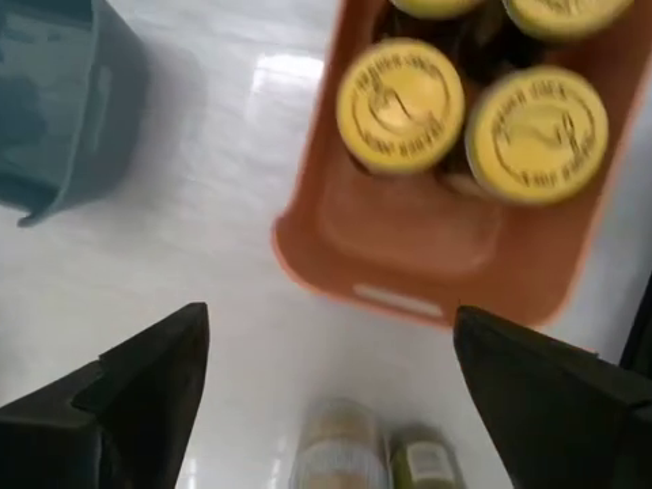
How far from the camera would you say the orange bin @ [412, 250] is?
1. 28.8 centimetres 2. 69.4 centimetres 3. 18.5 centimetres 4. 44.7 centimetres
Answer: 1. 28.8 centimetres
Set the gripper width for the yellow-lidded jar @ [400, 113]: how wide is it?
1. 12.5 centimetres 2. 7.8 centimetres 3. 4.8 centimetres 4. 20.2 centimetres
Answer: 3. 4.8 centimetres
